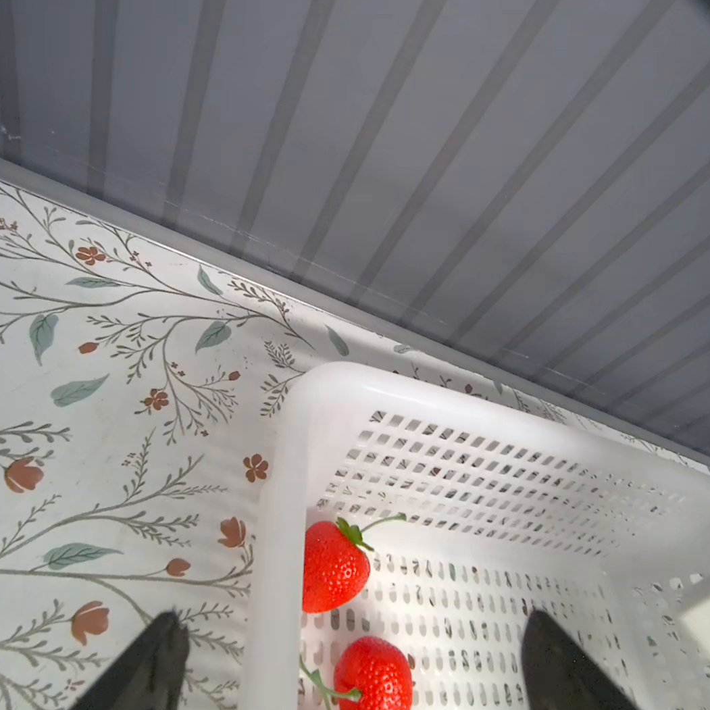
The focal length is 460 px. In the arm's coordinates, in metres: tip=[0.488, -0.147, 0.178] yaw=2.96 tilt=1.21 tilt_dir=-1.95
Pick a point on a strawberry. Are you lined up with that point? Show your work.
Strawberry: pixel (371, 670)
Spot straight below the gripper: (266, 676)
Gap right in the image ≈ 0.072 m
Gap up in the image ≈ 0.014 m
Image right, in the arm's axes = (cos(yaw), sin(yaw)) = (cos(2.96), sin(2.96)) = (-0.984, 0.181)
Image up, in the arm's axes = (-sin(yaw), cos(yaw)) = (-0.181, -0.984)
Move = gap right × image right + gap up × image up = 0.072 × (-0.984, 0.181) + 0.014 × (-0.181, -0.984) = (-0.073, -0.001) m
Goal = tip + move = (0.488, -0.147) + (-0.073, -0.001) = (0.415, -0.148) m
Length of the move = √((-0.073)² + (-0.001)²) = 0.073 m
Lined up (within 0.02 m)? 0.073 ≥ 0.02, so no
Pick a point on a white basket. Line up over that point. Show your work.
White basket: pixel (555, 521)
Spot straight below the gripper: (266, 676)
Gap right in the image ≈ 0.212 m
Gap up in the image ≈ 0.104 m
Image right, in the arm's axes = (cos(yaw), sin(yaw)) = (cos(2.96), sin(2.96)) = (-0.984, 0.181)
Image up, in the arm's axes = (-sin(yaw), cos(yaw)) = (-0.181, -0.984)
Move = gap right × image right + gap up × image up = 0.212 × (-0.984, 0.181) + 0.104 × (-0.181, -0.984) = (-0.227, -0.064) m
Goal = tip + move = (0.488, -0.147) + (-0.227, -0.064) = (0.261, -0.211) m
Length of the move = √((-0.227)² + (-0.064)²) = 0.236 m
Lined up before moving (within 0.02 m)? 0.236 ≥ 0.02, so no
